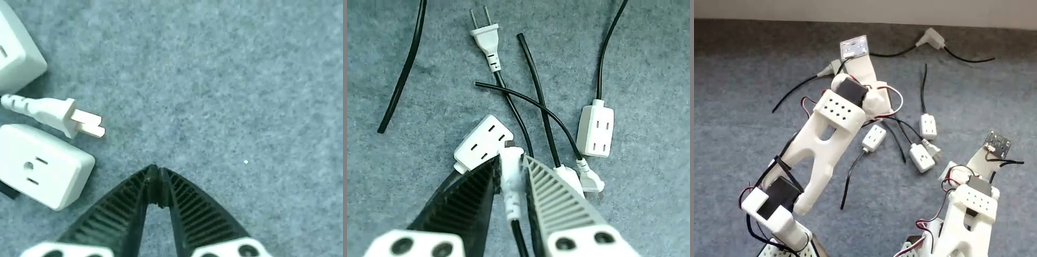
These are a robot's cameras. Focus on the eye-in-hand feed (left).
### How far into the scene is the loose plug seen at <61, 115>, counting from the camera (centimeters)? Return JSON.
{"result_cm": 12.6}

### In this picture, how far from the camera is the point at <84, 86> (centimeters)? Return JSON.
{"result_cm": 14.6}

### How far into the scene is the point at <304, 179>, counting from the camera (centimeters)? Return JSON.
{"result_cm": 13.6}

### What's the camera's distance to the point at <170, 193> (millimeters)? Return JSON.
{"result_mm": 109}

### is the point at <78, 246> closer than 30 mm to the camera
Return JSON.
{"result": false}

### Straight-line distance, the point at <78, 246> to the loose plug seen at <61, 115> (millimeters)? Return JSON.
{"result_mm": 73}

